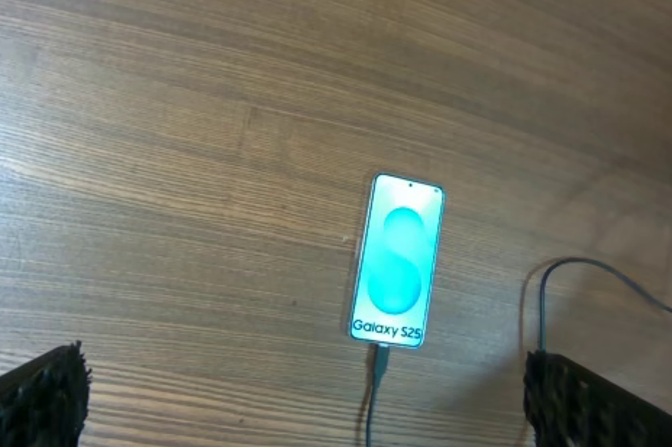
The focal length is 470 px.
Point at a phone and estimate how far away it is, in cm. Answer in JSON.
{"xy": [399, 246], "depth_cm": 41.6}
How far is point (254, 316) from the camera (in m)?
0.384
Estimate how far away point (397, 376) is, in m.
0.415
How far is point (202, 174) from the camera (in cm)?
38.1
